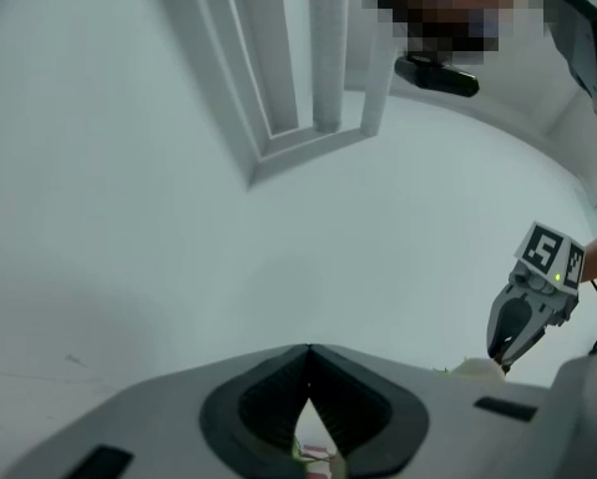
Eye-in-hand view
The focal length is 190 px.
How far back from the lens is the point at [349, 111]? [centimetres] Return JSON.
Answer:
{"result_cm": 93.1}
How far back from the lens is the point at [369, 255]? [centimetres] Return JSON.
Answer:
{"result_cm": 57.1}
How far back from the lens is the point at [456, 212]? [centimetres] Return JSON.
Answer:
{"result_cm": 59.3}
